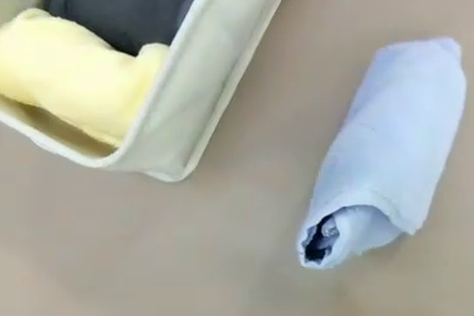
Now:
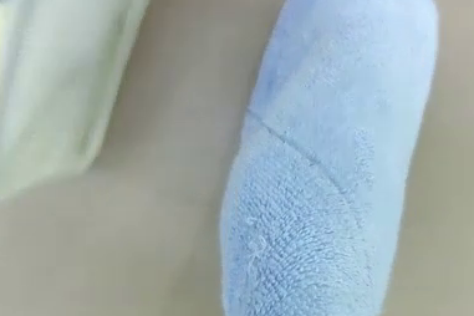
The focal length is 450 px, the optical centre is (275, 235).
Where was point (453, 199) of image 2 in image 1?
[453, 232]
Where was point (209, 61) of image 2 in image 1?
[282, 117]
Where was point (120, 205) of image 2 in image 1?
[202, 214]
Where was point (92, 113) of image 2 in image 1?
[196, 139]
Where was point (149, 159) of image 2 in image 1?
[230, 182]
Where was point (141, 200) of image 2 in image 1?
[219, 212]
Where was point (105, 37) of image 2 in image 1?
[216, 85]
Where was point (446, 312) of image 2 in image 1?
out of view
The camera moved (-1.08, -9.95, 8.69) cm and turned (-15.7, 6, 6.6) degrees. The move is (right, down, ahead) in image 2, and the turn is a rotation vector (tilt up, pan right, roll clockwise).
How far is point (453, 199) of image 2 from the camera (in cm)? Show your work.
Same point in image 1: (453, 232)
Lens distortion: too large to triangulate
Estimated depth ≈ 29.6 cm
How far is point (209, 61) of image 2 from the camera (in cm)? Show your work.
Same point in image 1: (282, 117)
Lens distortion: too large to triangulate
Estimated depth ≈ 26.9 cm
